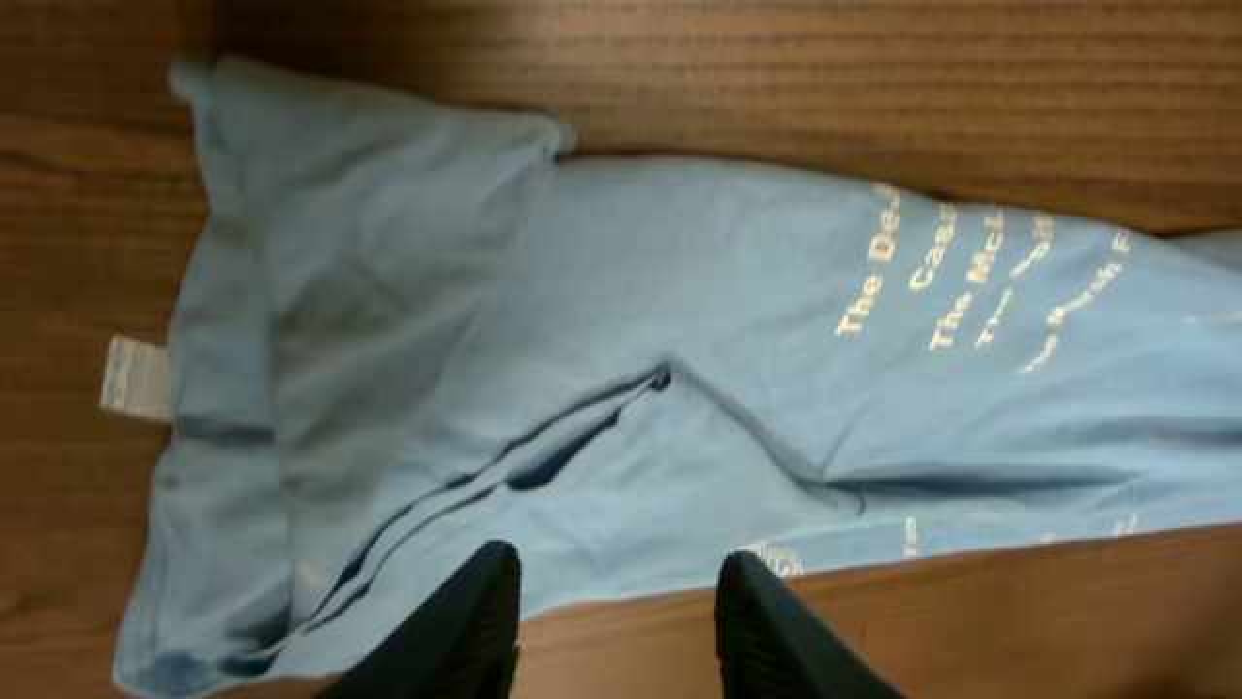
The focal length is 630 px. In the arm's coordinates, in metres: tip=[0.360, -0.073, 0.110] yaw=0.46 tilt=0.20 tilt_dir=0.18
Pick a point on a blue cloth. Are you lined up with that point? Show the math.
Blue cloth: pixel (641, 366)
Where the gripper would land: (549, 282)
Error right in the picture ≈ 0.027 m
Error up in the picture ≈ -0.028 m
Picture right, in the arm's axes = (cos(yaw), sin(yaw)) = (cos(0.46), sin(0.46)) = (0.896, 0.444)
Picture up, in the arm's axes = (-sin(yaw), cos(yaw)) = (-0.444, 0.896)
Move = error right × picture right + error up × picture up = 0.027 × (0.896, 0.444) + (-0.028) × (-0.444, 0.896) = (0.037, -0.013) m
New position = tip + move = (0.360, -0.073) + (0.037, -0.013) = (0.397, -0.086) m
Distance to move = √(0.037² + (-0.013)²) = 0.039 m
Lined up (within 0.02 m)? 0.039 ≥ 0.02, so no
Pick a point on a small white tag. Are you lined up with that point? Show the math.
Small white tag: pixel (136, 395)
Where the gripper would land: (549, 282)
Error right in the picture ≈ -0.126 m
Error up in the picture ≈ -0.030 m
Picture right, in the arm's axes = (cos(yaw), sin(yaw)) = (cos(0.46), sin(0.46)) = (0.896, 0.444)
Picture up, in the arm's axes = (-sin(yaw), cos(yaw)) = (-0.444, 0.896)
Move = error right × picture right + error up × picture up = -0.126 × (0.896, 0.444) + (-0.030) × (-0.444, 0.896) = (-0.100, -0.083) m
New position = tip + move = (0.360, -0.073) + (-0.100, -0.083) = (0.260, -0.156) m
Distance to move = √((-0.100)² + (-0.083)²) = 0.130 m
Lined up (within 0.02 m)? 0.130 ≥ 0.02, so no
